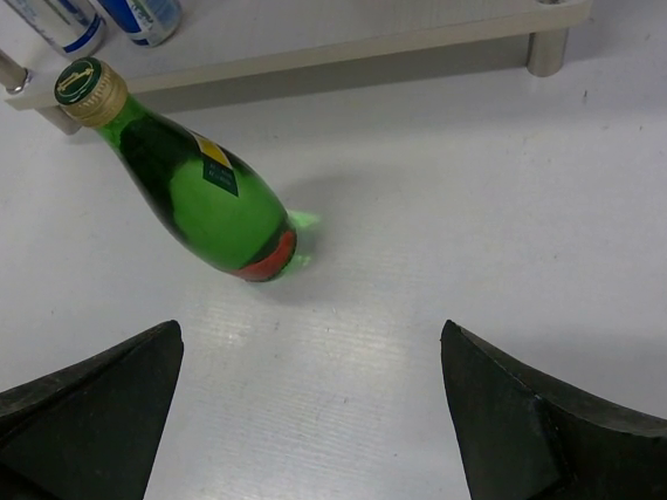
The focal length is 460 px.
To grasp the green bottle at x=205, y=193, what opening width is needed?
roughly 4.6 centimetres

